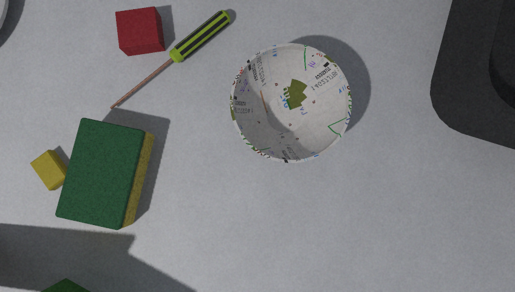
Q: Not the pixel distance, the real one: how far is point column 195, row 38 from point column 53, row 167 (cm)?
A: 19.8 cm
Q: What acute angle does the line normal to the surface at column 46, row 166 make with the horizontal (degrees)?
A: 90 degrees
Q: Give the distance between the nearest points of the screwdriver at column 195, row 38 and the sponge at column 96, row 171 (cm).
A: 1.6 cm
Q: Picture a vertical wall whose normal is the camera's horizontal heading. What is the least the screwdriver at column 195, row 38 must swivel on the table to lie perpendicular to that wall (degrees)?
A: 48 degrees
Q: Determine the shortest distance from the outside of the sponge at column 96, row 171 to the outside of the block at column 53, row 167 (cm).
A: 1.1 cm
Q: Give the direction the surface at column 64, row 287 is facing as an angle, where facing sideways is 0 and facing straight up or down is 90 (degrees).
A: 0 degrees
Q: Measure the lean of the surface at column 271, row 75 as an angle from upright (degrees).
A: 35 degrees
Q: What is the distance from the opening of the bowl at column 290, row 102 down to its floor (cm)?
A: 5.3 cm
